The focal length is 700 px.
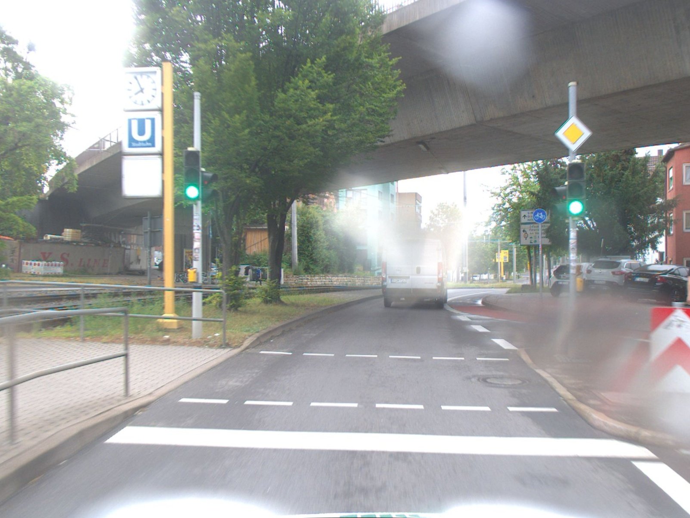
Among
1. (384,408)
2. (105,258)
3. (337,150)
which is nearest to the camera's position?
(384,408)

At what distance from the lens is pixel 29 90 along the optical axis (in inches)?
1492

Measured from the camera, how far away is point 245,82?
13.4m

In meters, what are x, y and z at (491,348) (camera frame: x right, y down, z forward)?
(2.60, 1.51, 12.32)

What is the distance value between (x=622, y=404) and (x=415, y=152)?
26.2m

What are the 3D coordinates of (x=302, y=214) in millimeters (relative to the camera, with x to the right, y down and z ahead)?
(-4569, -4540, 74980)

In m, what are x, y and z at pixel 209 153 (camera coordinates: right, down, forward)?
(-2.65, -1.97, 13.66)

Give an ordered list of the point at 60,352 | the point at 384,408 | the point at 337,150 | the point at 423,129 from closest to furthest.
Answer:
the point at 384,408
the point at 60,352
the point at 337,150
the point at 423,129

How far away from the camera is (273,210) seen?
1833 centimetres

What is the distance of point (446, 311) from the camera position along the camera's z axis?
851 inches

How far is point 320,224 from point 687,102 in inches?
2164

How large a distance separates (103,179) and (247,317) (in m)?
52.4

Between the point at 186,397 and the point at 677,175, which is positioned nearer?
the point at 186,397

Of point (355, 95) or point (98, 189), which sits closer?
point (355, 95)

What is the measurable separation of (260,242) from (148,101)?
63.8 m

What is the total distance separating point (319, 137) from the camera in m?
16.6

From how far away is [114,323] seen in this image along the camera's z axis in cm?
1309

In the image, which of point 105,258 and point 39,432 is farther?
point 105,258

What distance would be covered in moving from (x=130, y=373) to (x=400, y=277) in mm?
14077

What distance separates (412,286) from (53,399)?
52.1ft

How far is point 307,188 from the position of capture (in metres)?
18.3

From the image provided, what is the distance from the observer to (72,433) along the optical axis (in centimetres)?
557

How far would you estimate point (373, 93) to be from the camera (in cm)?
1786
